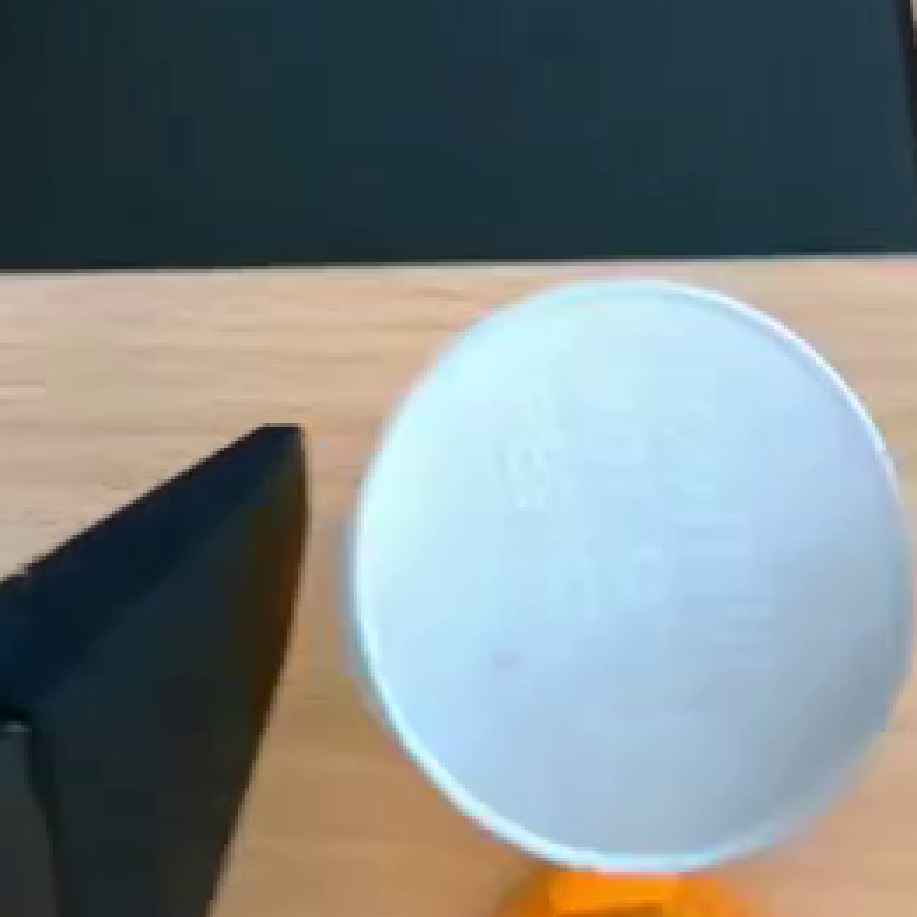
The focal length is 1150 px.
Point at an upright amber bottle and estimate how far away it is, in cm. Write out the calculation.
Location: (631, 586)
Edges: (348, 603), (911, 603)
Size in the image = 911 - 348 = 563 px
Actual size: about 4.5 cm
Depth = focal length * actual size / size in the image = 1150 * 4.5 / 563 = 9.2 cm
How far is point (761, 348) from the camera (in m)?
0.097
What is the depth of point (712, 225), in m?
0.215
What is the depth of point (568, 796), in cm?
8.5
